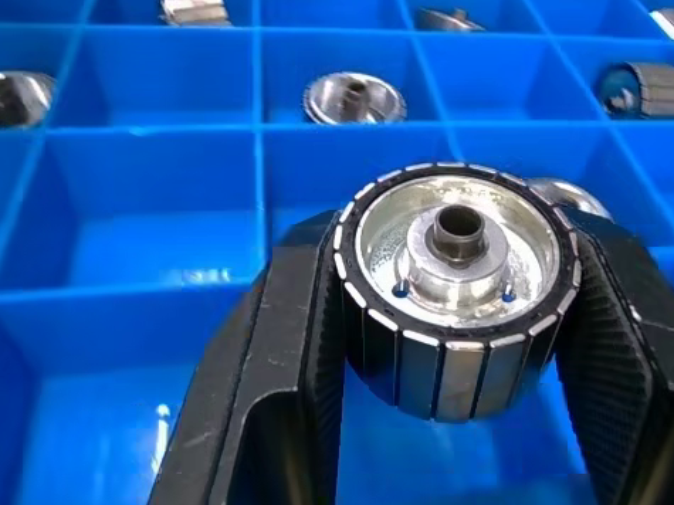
<question>Distance of the metal roller @ column 460, row 270 from the lens? Roughly is fine. Answer in a sentence.</question>
<answer>The camera is 8 centimeters from the metal roller @ column 460, row 270.</answer>
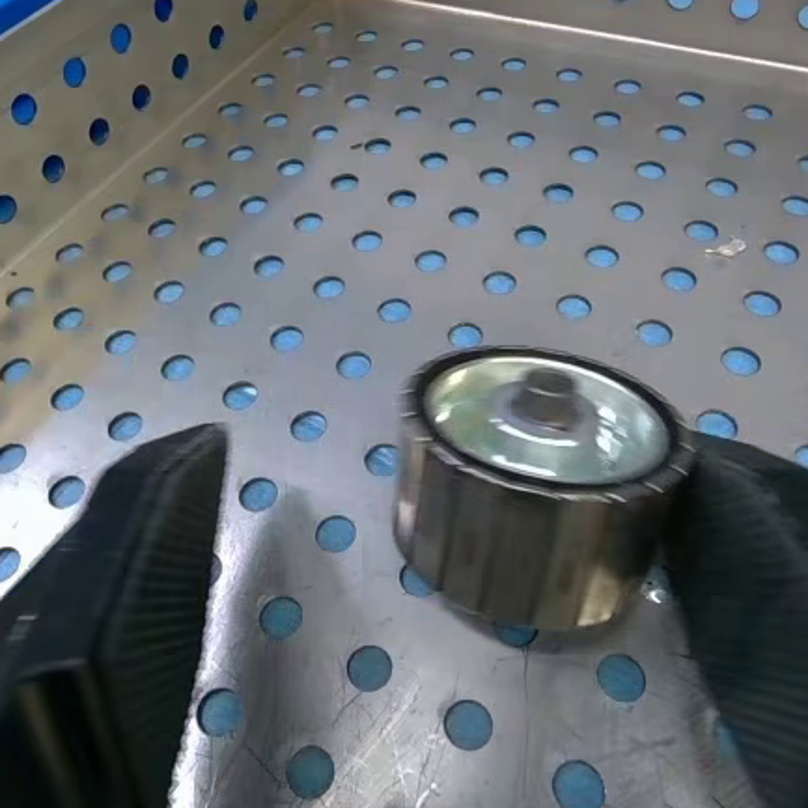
<question>Distance of the metal roller @ column 545, row 465 from the lens? Roughly is fine. Answer in a sentence.</question>
<answer>The camera is 9 centimeters from the metal roller @ column 545, row 465.</answer>
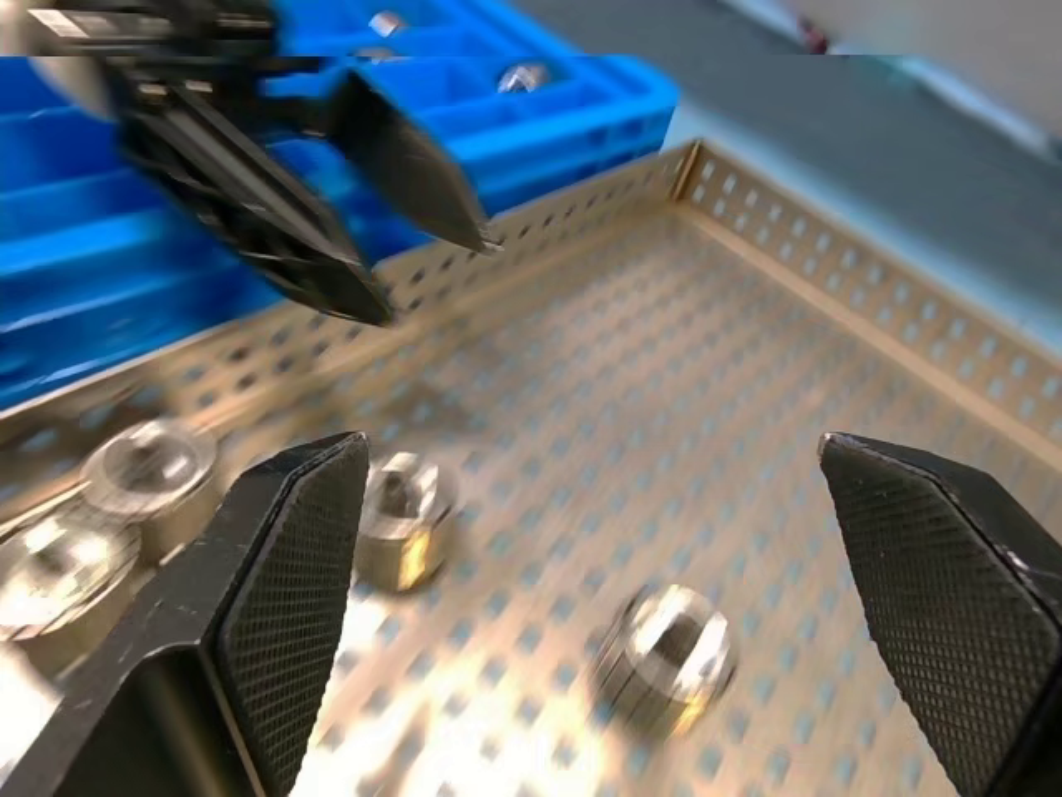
<question>Distance of the metal roller @ column 669, row 656 from the lens? Roughly is fine. Answer in a sentence.</question>
<answer>The camera is 19 centimeters from the metal roller @ column 669, row 656.</answer>
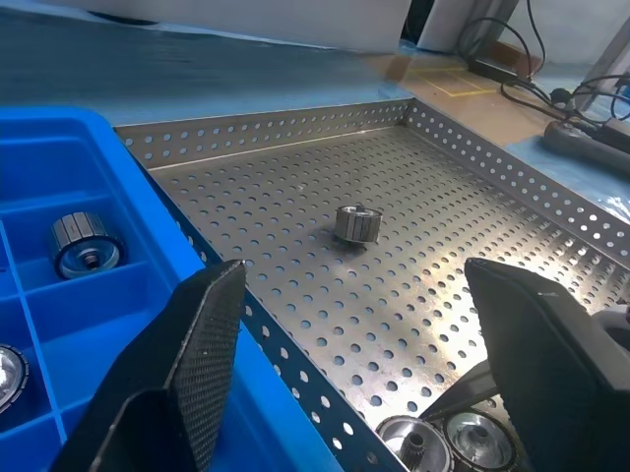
<question>Distance of the blue tray @ column 77, row 328 from the lens? Roughly is fine. Answer in a sentence.</question>
<answer>The camera is 18 centimeters from the blue tray @ column 77, row 328.</answer>
